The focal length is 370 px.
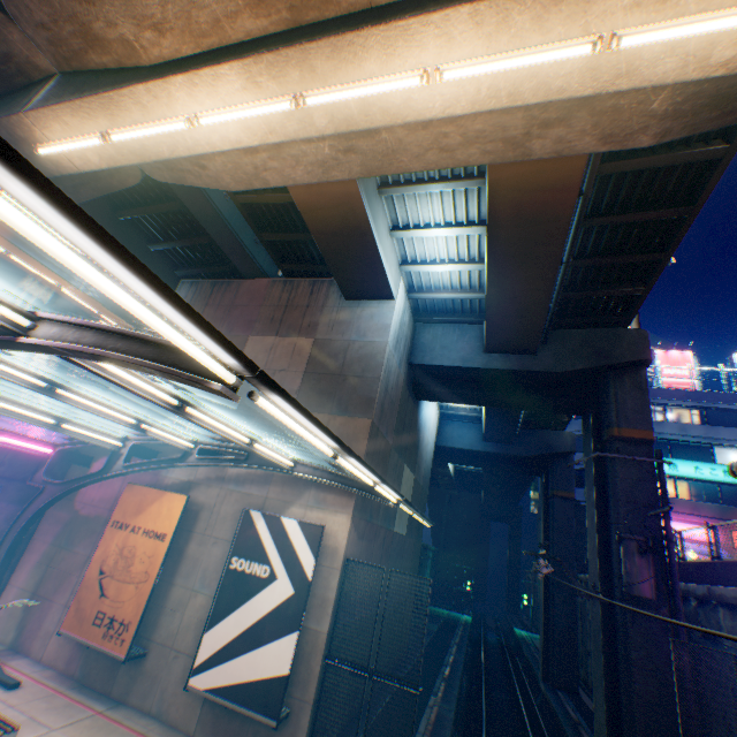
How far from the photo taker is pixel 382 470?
45.9 ft

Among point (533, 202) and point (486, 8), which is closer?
point (486, 8)

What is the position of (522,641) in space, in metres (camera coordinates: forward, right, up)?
(33.28, 13.88, -24.70)

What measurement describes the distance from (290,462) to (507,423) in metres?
17.5

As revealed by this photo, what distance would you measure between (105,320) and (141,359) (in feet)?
75.6

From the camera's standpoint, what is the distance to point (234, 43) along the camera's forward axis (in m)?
6.75

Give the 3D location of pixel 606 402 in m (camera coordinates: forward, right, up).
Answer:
(14.70, 9.49, -1.36)

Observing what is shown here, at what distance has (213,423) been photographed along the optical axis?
729 centimetres

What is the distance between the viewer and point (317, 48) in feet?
19.8

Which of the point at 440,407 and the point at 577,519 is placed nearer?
the point at 440,407

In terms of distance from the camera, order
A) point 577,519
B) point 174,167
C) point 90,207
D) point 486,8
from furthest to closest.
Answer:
point 577,519 → point 90,207 → point 174,167 → point 486,8

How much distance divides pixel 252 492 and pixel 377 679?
624 centimetres

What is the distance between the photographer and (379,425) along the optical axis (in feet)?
43.2

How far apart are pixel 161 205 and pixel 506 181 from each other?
12.7 meters

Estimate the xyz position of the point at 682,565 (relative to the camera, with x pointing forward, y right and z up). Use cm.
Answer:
(1344, 1144, -720)

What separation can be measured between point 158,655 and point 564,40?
16661 millimetres

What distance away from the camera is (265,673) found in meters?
9.01

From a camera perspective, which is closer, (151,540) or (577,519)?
(151,540)

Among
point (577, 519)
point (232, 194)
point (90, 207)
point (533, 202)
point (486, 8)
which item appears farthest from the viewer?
point (577, 519)

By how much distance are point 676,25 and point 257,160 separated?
25.9ft

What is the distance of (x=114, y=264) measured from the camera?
200 cm

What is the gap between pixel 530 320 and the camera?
13.7 metres

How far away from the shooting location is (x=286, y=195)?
12438 mm
